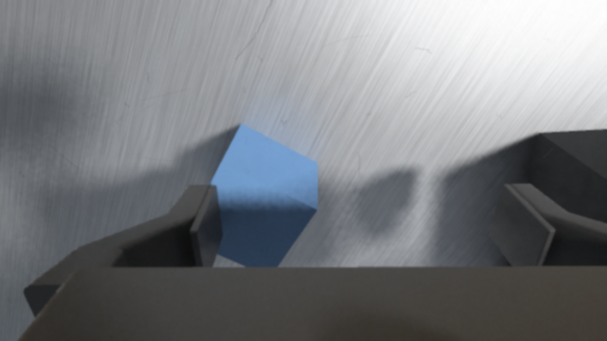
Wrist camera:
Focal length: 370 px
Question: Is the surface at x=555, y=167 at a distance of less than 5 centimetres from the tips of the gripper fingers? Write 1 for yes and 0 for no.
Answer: 0

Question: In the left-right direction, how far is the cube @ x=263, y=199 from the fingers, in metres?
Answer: left by 0.037 metres

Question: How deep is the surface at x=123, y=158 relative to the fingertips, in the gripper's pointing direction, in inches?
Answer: 1.9 inches

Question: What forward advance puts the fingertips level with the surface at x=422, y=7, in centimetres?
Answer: 4.2 centimetres

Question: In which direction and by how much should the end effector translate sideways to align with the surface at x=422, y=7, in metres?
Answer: right by 0.027 metres

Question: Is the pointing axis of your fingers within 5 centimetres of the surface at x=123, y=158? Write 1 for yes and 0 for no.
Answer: 0

